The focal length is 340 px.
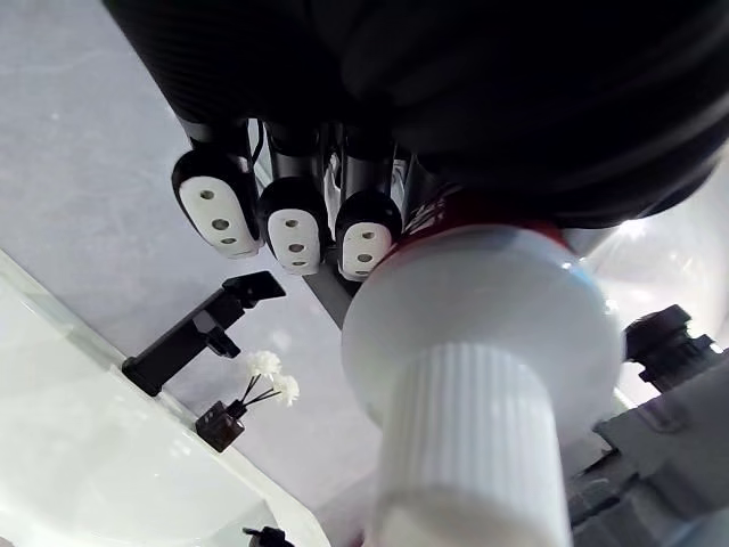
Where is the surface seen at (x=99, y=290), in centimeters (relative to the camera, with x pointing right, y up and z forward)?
(-32.8, -0.5, 41.5)

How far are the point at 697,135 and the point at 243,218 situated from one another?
0.349ft

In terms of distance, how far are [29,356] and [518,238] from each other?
0.440 meters

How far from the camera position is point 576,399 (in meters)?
0.065

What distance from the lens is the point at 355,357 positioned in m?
0.073

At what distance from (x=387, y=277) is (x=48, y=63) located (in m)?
0.524

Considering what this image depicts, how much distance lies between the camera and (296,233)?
114 millimetres

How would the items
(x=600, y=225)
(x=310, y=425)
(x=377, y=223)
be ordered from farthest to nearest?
1. (x=310, y=425)
2. (x=377, y=223)
3. (x=600, y=225)

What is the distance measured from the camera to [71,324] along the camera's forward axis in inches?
14.78

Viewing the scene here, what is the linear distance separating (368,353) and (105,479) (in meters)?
0.430

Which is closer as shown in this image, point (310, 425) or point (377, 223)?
point (377, 223)

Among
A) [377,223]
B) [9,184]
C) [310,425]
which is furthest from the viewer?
[310,425]

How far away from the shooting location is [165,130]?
435 mm

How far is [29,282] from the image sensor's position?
37.0 centimetres

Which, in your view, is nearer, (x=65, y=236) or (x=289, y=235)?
(x=289, y=235)

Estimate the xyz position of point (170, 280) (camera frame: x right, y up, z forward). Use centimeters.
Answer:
(-26.7, 0.7, 45.5)

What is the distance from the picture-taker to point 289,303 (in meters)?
0.549

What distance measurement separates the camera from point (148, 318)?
44.5 cm

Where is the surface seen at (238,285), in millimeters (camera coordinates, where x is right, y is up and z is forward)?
(-173, 0, 445)

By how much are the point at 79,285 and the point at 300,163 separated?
44.2 cm

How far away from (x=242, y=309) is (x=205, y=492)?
215 millimetres

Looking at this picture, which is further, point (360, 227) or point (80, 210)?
point (80, 210)

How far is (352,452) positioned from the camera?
62.2 cm
